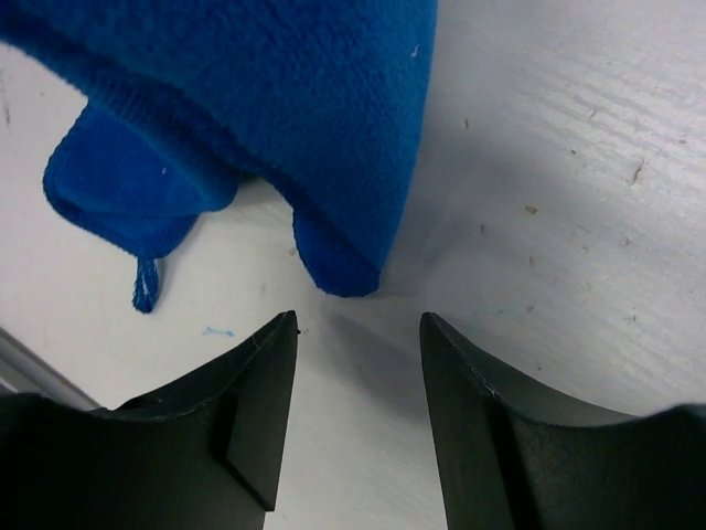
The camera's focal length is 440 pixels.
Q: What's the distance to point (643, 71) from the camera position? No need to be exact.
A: The z-distance from the camera to point (643, 71) is 5 inches.
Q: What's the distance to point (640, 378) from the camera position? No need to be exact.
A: The z-distance from the camera to point (640, 378) is 5 inches.
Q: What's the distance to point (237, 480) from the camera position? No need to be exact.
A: The z-distance from the camera to point (237, 480) is 3 inches.
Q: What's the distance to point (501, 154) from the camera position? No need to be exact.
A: The z-distance from the camera to point (501, 154) is 5 inches.
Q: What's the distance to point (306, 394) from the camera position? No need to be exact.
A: The z-distance from the camera to point (306, 394) is 7 inches.
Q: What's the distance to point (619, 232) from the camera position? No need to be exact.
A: The z-distance from the camera to point (619, 232) is 5 inches.
